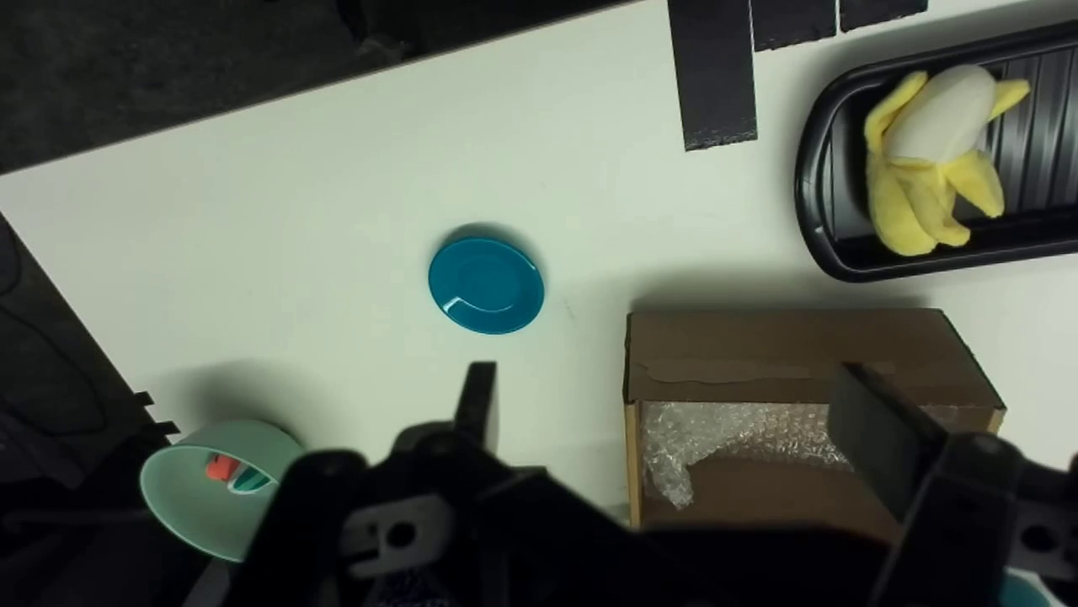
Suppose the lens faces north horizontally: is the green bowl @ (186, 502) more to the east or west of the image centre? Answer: west
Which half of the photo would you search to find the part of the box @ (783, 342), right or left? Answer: right
